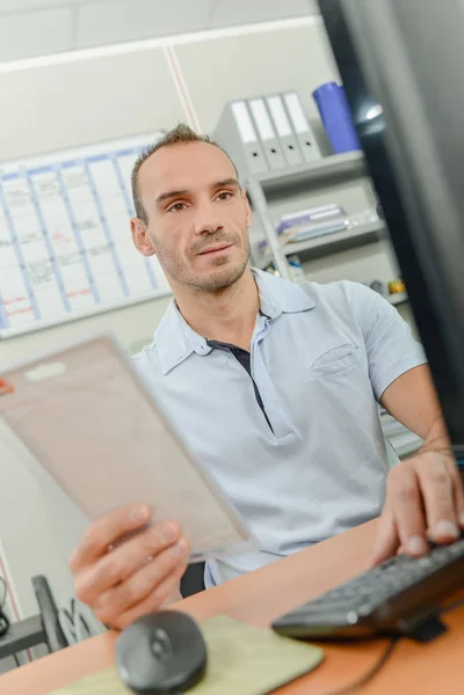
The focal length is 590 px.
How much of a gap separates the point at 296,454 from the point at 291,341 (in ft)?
0.79

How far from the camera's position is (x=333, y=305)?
1248 millimetres

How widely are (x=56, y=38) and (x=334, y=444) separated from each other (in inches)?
76.3

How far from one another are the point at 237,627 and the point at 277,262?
1633 mm

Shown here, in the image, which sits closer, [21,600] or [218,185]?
[218,185]

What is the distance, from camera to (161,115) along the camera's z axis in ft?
7.70

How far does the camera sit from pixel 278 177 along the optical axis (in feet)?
7.00

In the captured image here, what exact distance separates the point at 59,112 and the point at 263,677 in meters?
2.26

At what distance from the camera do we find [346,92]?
0.38 m

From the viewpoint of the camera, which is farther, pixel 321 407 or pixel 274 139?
pixel 274 139

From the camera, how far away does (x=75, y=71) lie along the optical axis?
2291mm

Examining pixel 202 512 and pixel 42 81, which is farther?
pixel 42 81

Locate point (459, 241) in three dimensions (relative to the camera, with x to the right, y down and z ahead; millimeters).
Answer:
(135, -63, 349)

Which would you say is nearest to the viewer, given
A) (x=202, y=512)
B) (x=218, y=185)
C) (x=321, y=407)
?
(x=202, y=512)

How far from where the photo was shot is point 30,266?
2.17 metres

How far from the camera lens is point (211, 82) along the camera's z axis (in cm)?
243

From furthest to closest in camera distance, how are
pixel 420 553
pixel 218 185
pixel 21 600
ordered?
1. pixel 21 600
2. pixel 218 185
3. pixel 420 553

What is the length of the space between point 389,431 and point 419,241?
60.7 inches

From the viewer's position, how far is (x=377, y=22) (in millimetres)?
352

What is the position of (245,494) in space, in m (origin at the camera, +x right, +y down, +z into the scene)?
(0.02, 0.25, 1.02)

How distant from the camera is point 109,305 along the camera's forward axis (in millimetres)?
2199

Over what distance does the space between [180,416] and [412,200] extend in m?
0.82

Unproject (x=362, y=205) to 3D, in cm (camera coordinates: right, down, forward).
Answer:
(54, -59, 245)
